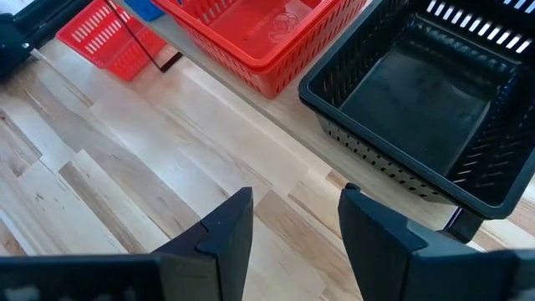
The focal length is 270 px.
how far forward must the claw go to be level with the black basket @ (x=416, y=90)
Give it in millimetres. 105 millimeters
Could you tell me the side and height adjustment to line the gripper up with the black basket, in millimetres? 95 millimeters to the right, 28 millimeters up
